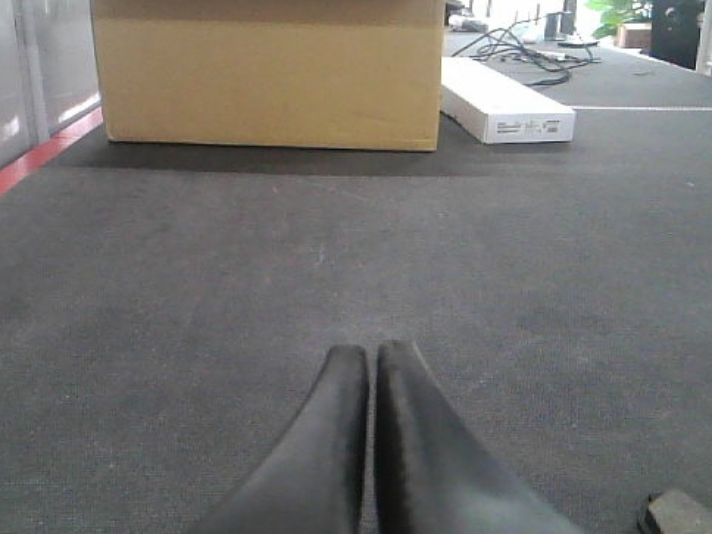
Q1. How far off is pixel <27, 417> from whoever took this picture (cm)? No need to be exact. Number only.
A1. 44

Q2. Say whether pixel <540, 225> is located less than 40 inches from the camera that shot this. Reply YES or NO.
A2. YES.

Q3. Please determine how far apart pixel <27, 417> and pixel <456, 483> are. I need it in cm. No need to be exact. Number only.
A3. 41

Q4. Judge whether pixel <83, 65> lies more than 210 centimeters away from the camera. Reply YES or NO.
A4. NO.

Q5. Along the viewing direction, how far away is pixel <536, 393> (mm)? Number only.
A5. 458

